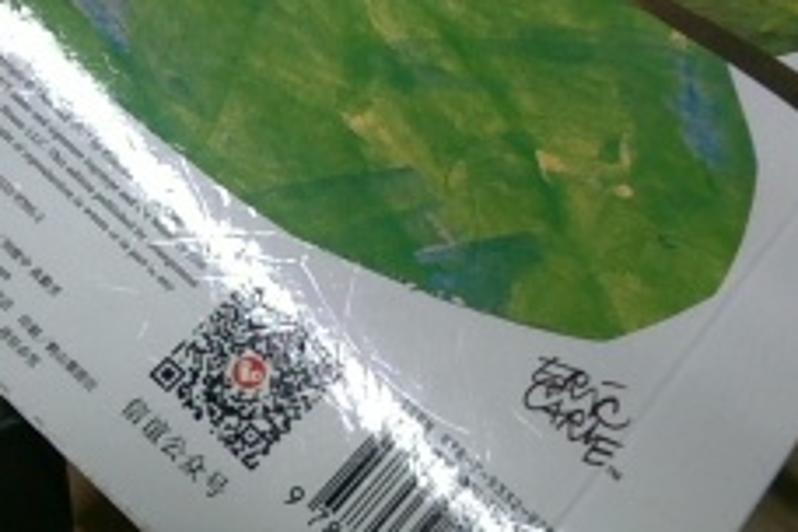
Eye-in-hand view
**Question:** In terms of the image's left and right, which way does the book go to reach the QR code?
**Answer:** Left

**Question:** I need to know whether the QR code is too wide for fingers that open to 30 millimetres. Is it?
**Answer:** No

**Question:** relative to the book, is the QR code down or up in the photo
**Answer:** Down

